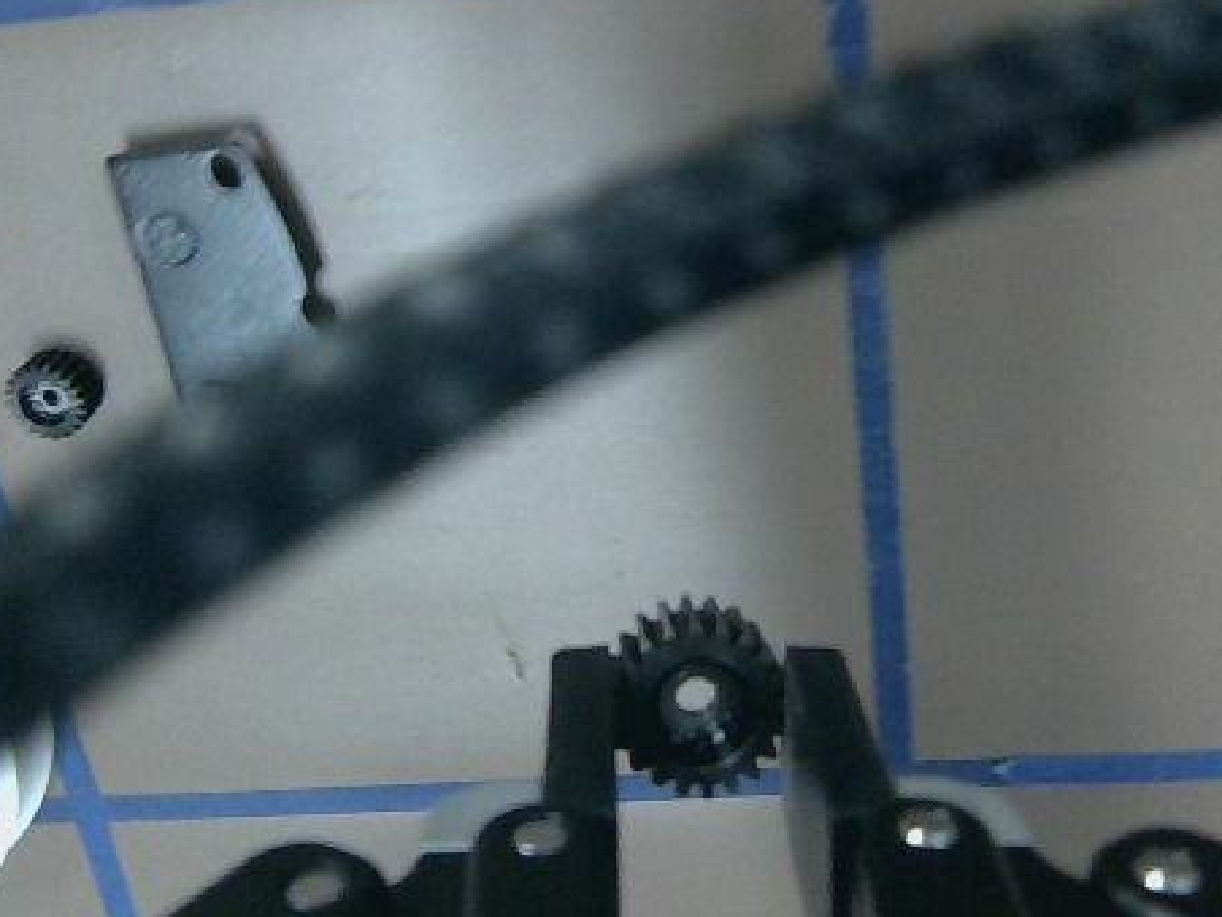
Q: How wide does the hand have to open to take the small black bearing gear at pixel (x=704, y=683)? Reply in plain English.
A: Just about 0.019 m.
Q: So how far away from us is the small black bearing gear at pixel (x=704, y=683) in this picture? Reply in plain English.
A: The camera is 0.147 m from the small black bearing gear at pixel (x=704, y=683).
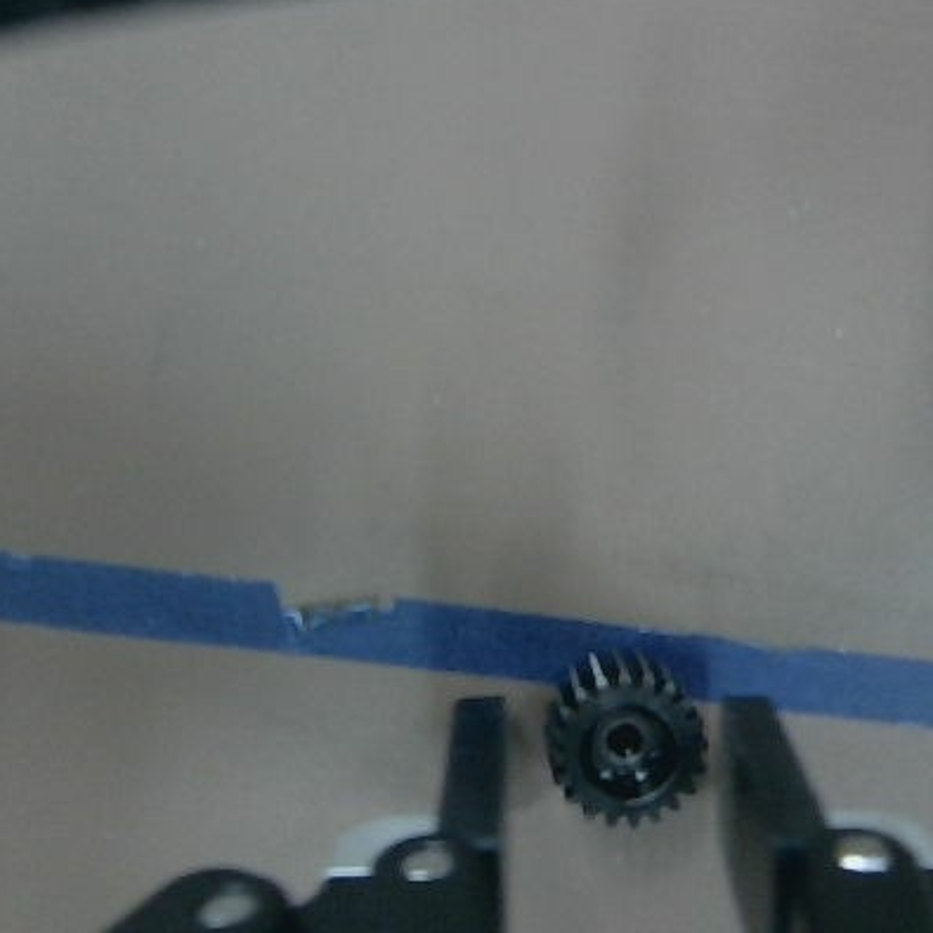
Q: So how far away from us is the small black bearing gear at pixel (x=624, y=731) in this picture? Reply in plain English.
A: The camera is 0.154 m from the small black bearing gear at pixel (x=624, y=731).
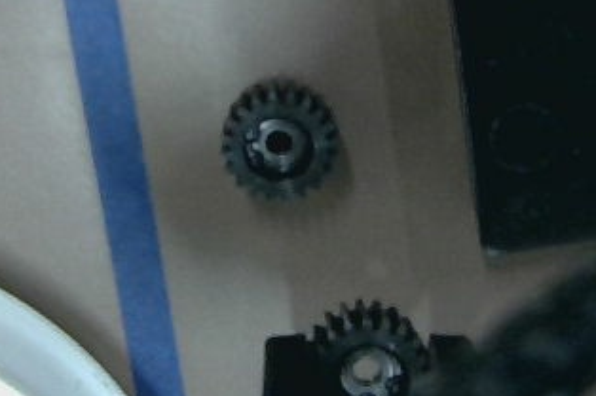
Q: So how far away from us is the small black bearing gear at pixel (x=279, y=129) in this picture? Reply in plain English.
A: The camera is 0.163 m from the small black bearing gear at pixel (x=279, y=129).
